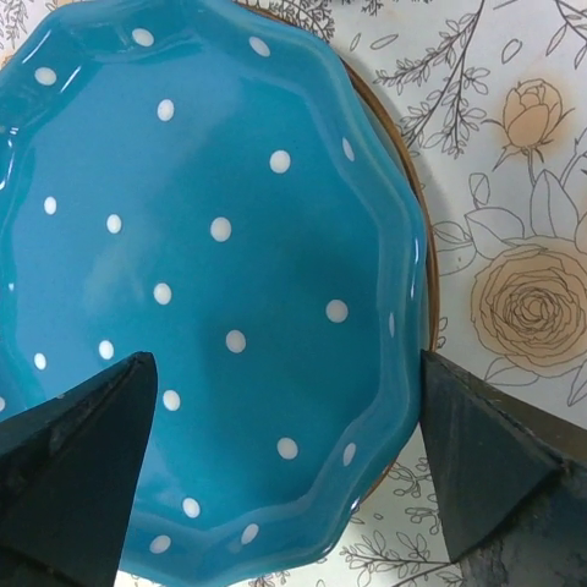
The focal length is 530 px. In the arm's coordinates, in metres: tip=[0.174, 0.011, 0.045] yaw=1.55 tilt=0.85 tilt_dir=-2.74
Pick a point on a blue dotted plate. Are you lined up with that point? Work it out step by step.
Blue dotted plate: at (179, 281)
Going straight down, the gripper lands at: (304, 353)
Offset right in the image ~ -0.047 m
Offset up in the image ~ 0.020 m
Image right, in the arm's axes = (cos(yaw), sin(yaw)) = (cos(1.55), sin(1.55)) = (0.021, 1.000)
Image up, in the arm's axes = (-sin(yaw), cos(yaw)) = (-1.000, 0.021)
Move = offset right * image right + offset up * image up = -0.047 * (0.021, 1.000) + 0.020 * (-1.000, 0.021) = (-0.021, -0.047) m
New position = tip + move = (0.174, 0.011) + (-0.021, -0.047) = (0.153, -0.036) m
Distance to move = sqrt((-0.021)**2 + (-0.047)**2) = 0.051 m
Lined up (within 0.02 m)? 0.051 >= 0.02, so no
